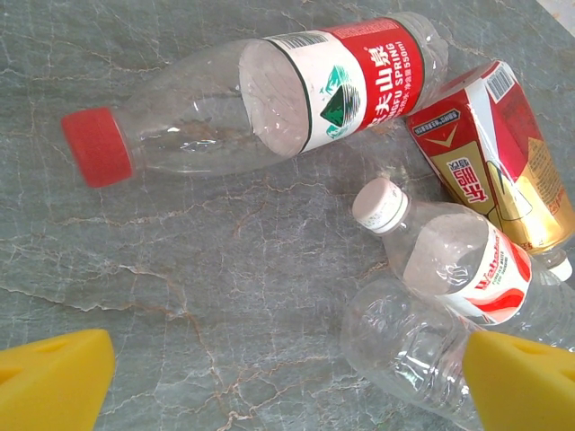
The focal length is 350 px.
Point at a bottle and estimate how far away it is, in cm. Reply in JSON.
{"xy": [243, 105], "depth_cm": 16.3}
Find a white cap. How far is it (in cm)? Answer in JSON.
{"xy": [380, 204], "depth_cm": 20.6}
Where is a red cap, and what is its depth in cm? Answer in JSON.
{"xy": [92, 135], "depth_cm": 13.7}
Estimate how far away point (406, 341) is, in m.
0.18
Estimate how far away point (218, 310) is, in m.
0.20
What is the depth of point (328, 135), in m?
0.19
